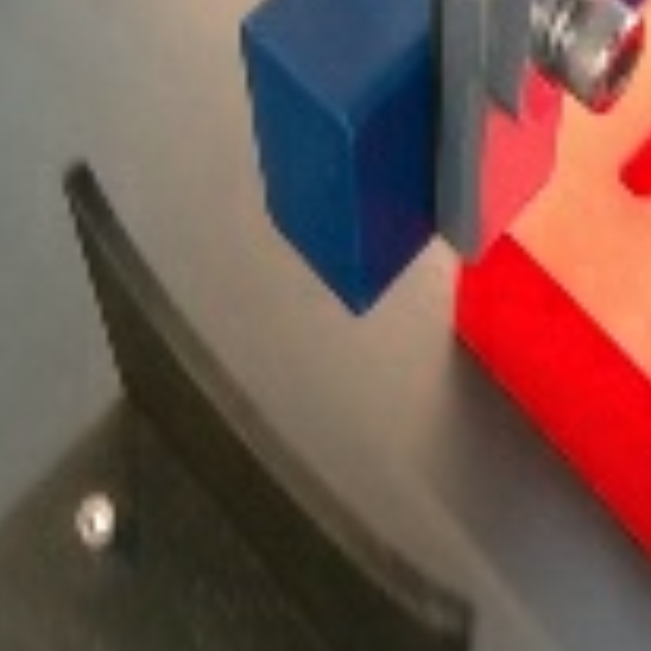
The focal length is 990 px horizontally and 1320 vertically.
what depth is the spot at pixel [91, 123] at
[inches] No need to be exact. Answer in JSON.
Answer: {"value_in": 13}
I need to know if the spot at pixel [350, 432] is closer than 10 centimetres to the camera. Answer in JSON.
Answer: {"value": false}
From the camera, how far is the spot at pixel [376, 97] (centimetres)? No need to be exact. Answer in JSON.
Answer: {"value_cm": 13}
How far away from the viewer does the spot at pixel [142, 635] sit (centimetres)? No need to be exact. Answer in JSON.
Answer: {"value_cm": 25}
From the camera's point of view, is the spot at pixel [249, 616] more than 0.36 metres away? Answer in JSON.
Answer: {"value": false}
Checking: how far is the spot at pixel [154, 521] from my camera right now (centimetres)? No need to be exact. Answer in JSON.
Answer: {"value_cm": 26}
